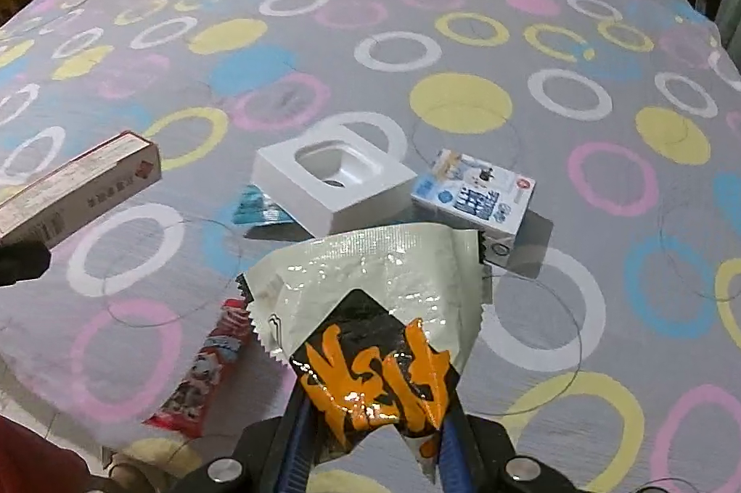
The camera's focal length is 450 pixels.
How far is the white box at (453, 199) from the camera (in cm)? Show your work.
Physical span: about 8.1 cm
Edges: (415, 186), (519, 223)
Apparent span = sqrt((519 - 415)^2 + (223 - 186)^2) = 110 px
Distance = focal length * physical span / apparent span = 450 * 8.1 / 110 = 33.1 cm
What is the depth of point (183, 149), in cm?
41.0
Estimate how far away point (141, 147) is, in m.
0.20
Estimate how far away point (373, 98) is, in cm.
44.5
